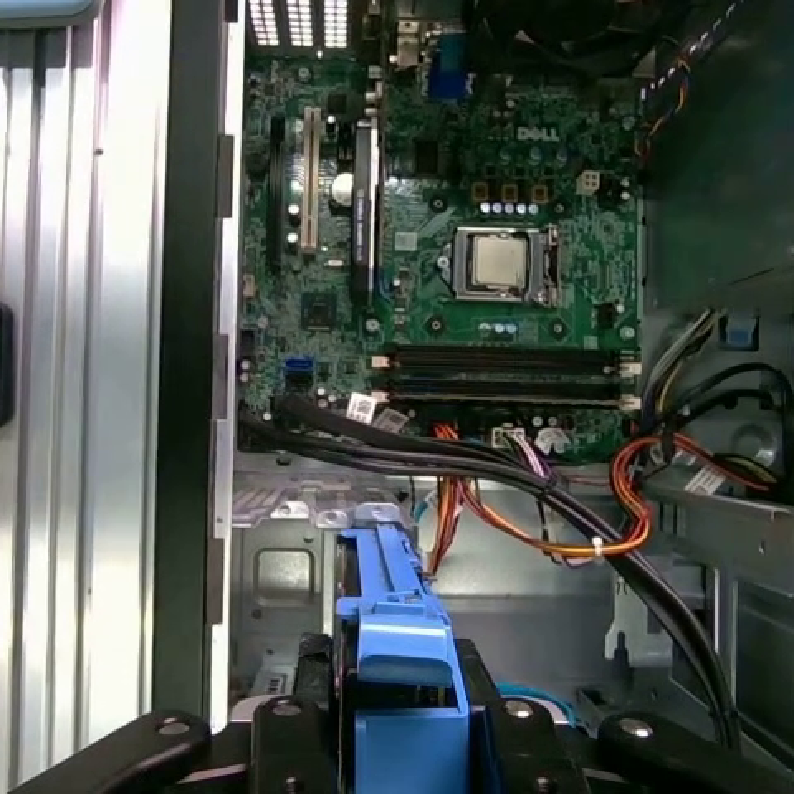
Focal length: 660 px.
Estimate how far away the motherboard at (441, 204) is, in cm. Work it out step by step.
True size ~ 21.8 cm
Edges: (436, 421), (446, 40)
Apparent size = sqrt((446 - 436)**2 + (421 - 40)**2) = 381 px
Distance from the camera = focal length * true size / apparent size = 660 * 21.8 / 381 = 37.8 cm
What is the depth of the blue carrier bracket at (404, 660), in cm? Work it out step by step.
True size ~ 1.8 cm
Edges: (358, 665), (455, 655)
Apparent size = sqrt((455 - 358)**2 + (665 - 655)**2) = 98 px
Distance from the camera = focal length * true size / apparent size = 660 * 1.8 / 98 = 12.1 cm
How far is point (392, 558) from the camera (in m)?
0.178
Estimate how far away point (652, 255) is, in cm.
40.2
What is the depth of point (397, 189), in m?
0.398
